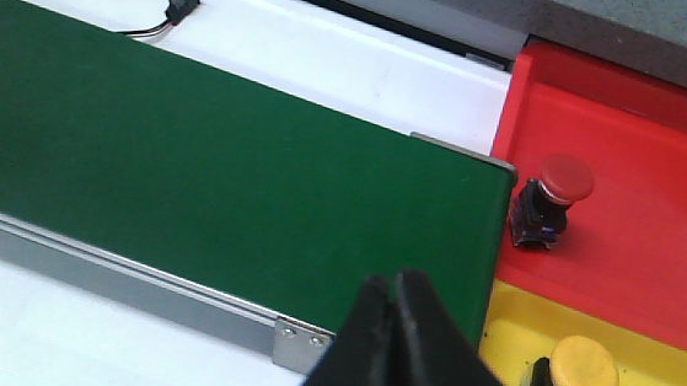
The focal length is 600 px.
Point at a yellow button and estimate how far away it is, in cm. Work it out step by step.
Pixel: (585, 378)
Opposite edges: (551, 370), (617, 370)
Size in the image = 617 - 551 = 66 px
Real size ≈ 3.7 cm
Distance from the camera = focal length * real size / size in the image = 600 * 3.7 / 66 = 33.6 cm
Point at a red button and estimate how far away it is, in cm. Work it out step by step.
Pixel: (567, 176)
Opposite edges: (542, 165), (592, 190)
Size in the image = sqrt((592 - 542)^2 + (190 - 165)^2) = 56 px
Real size ≈ 3.6 cm
Distance from the camera = focal length * real size / size in the image = 600 * 3.6 / 56 = 38.6 cm
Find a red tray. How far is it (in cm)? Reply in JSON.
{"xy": [672, 252], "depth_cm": 48.8}
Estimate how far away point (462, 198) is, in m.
0.398
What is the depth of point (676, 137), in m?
0.568
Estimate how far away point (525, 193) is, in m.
0.446
